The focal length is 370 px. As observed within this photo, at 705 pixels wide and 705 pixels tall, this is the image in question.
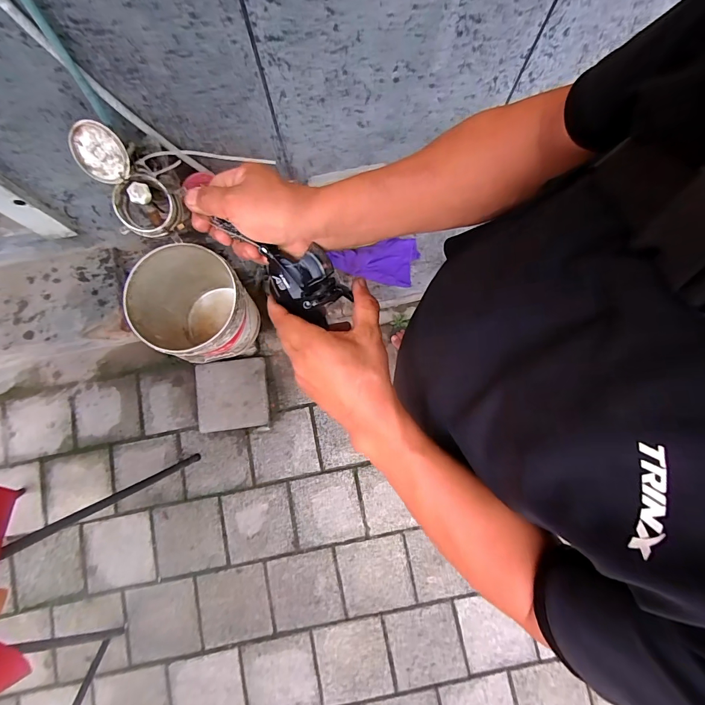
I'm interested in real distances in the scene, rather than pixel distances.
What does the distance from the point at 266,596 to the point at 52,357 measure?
1146mm

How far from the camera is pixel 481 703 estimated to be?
1.17 metres

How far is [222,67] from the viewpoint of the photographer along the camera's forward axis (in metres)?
0.74

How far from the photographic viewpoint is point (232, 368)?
1.31m

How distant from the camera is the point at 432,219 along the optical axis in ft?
1.21

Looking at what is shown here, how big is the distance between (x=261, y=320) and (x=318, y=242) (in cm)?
100.7

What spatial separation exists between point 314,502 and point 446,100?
127.0 centimetres

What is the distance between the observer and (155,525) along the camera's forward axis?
1.27m

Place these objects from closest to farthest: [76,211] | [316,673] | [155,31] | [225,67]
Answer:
[155,31] < [225,67] < [76,211] < [316,673]

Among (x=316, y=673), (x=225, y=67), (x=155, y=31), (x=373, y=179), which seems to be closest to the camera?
(x=373, y=179)

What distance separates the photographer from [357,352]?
1.139 ft

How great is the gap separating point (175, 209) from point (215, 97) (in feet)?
0.83

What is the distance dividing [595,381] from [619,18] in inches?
40.97

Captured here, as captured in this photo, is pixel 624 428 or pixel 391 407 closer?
pixel 624 428

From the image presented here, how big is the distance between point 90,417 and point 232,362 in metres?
0.55

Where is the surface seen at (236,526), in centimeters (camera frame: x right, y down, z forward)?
(-40.2, 60.2, 127.2)

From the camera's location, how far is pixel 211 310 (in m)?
1.32

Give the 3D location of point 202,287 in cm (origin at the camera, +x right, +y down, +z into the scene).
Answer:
(-52.4, -22.7, 128.5)

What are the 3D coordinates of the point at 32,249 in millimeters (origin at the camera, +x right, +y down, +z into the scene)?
(-1028, -330, 1178)

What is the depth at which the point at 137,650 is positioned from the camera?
118.3cm

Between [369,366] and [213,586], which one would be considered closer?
[369,366]

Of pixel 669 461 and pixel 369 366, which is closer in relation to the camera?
pixel 669 461

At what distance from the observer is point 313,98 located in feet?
2.78
